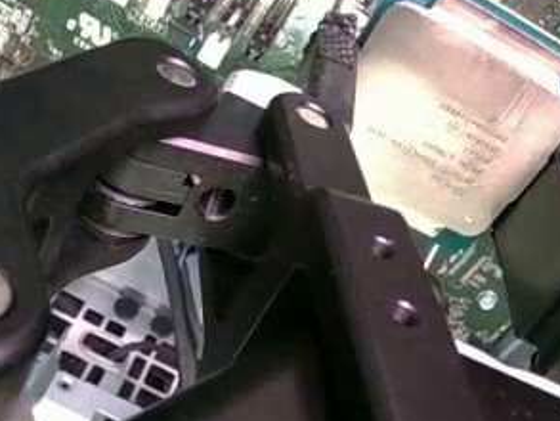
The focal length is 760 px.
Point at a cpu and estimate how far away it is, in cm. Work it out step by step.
Pixel: (484, 92)
Edge pixels: (358, 52), (539, 165)
Size in the image = √((539 - 358)² + (165 - 52)²) = 213 px
Physical size ≈ 4.2 cm
Distance from the camera = focal length × physical size / size in the image = 760 × 4.2 / 213 = 15.0 cm
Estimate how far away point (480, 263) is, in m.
0.280
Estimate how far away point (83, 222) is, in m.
0.097
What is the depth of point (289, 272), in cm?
8.9
